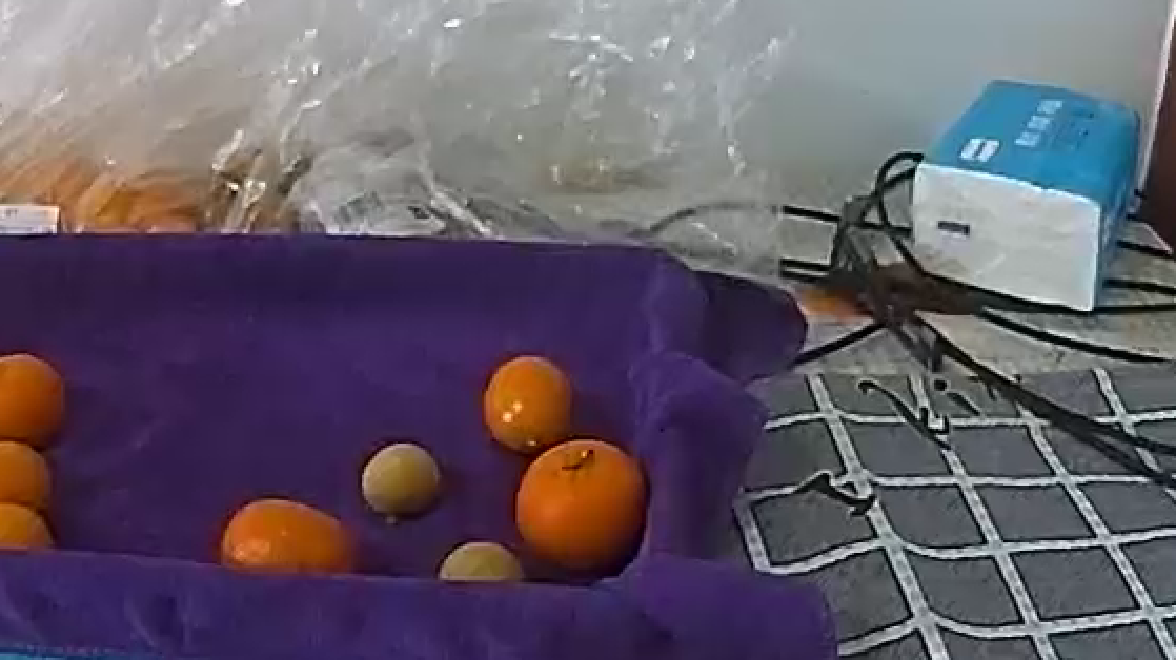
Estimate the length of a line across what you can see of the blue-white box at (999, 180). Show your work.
Real size ~ 9.2 cm
Opposite edges: (924, 157), (1121, 218)
Apparent size = sqrt((1121 - 924)**2 + (218 - 157)**2) = 206 px
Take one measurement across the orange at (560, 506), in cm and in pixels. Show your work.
Real size ~ 4.0 cm
Opposite edges: (516, 506), (644, 506)
Apparent size = 644 - 516 = 128 px
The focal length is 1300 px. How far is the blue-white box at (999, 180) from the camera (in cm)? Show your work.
Depth = focal length * real size / apparent size = 1300 * 9.2 / 206 = 58.1 cm
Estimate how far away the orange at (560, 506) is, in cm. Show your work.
Depth = focal length * real size / apparent size = 1300 * 4.0 / 128 = 40.6 cm
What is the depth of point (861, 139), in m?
0.699
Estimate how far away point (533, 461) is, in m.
0.414
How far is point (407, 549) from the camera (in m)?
0.417
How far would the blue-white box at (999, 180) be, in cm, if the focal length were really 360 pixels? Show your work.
Depth = focal length * real size / apparent size = 360 * 9.2 / 206 = 16.1 cm
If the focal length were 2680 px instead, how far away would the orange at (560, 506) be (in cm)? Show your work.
Depth = focal length * real size / apparent size = 2680 * 4.0 / 128 = 83.8 cm
